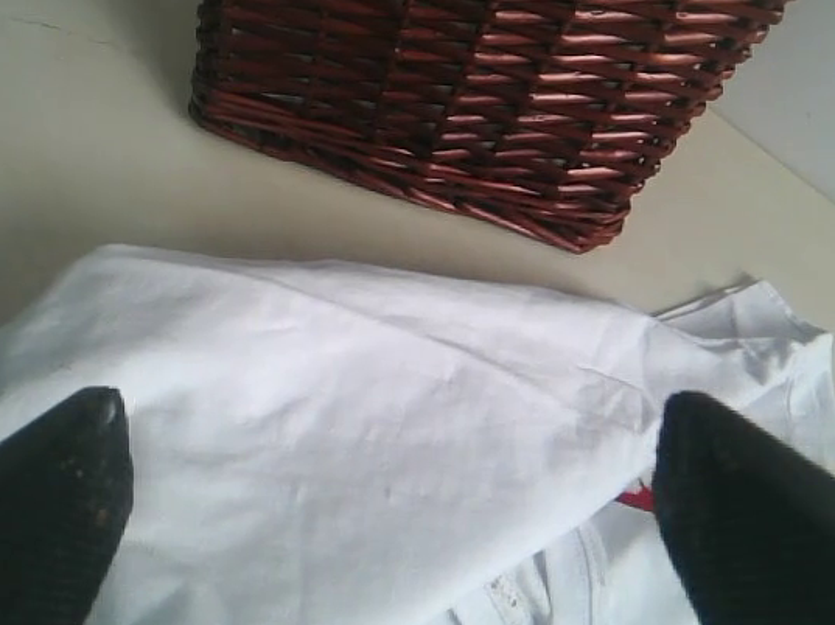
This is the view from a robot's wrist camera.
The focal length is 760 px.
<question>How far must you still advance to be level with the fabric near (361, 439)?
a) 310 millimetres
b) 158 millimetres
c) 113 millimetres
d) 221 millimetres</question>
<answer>b)</answer>
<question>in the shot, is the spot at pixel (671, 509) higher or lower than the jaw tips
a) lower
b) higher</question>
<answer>a)</answer>
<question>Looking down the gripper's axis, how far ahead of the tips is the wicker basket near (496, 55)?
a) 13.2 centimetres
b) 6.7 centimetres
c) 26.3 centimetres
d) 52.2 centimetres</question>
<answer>c)</answer>
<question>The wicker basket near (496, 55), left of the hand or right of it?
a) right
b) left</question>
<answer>a)</answer>
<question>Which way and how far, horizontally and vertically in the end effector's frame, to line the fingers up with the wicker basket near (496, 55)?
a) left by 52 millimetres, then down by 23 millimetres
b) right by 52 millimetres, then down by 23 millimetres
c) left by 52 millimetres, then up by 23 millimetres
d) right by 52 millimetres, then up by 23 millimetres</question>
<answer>d)</answer>
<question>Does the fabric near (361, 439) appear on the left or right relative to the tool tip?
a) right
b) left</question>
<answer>b)</answer>
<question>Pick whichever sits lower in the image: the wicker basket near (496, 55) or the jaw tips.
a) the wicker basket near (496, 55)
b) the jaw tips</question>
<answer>b)</answer>
